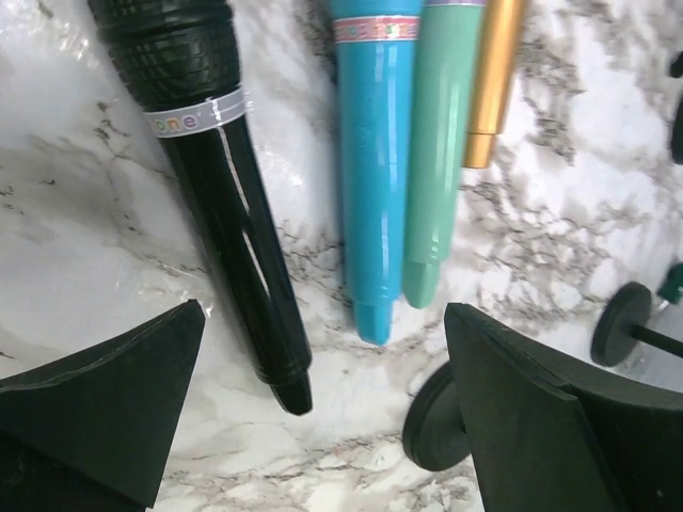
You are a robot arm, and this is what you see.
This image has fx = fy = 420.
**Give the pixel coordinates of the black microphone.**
(220, 180)

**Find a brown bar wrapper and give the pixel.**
Can't see any brown bar wrapper

